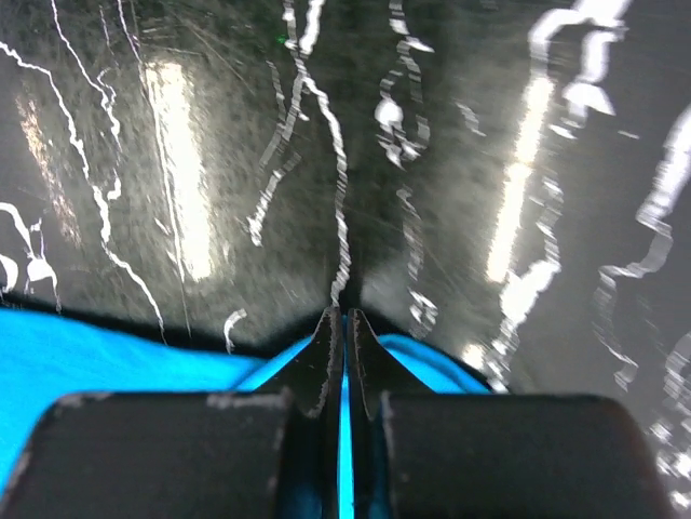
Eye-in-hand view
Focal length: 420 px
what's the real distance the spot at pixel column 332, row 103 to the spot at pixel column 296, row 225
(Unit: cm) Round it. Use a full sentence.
The Euclidean distance from the spot at pixel column 332, row 103 to the spot at pixel column 296, row 225 measures 4 cm.

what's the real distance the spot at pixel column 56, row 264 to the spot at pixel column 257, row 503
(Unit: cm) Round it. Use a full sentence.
The Euclidean distance from the spot at pixel column 56, row 264 to the spot at pixel column 257, row 503 measures 15 cm.

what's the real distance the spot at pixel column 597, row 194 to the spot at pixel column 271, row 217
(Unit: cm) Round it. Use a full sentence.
The Euclidean distance from the spot at pixel column 597, row 194 to the spot at pixel column 271, row 217 measures 11 cm.

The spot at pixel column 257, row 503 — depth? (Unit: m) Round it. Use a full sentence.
The spot at pixel column 257, row 503 lies at roughly 0.03 m from the camera.

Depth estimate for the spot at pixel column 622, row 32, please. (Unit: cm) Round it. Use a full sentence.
Along the camera's viewing axis, the spot at pixel column 622, row 32 is 11 cm out.

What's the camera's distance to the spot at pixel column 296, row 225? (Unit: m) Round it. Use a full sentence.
The z-distance from the camera to the spot at pixel column 296, row 225 is 0.14 m.

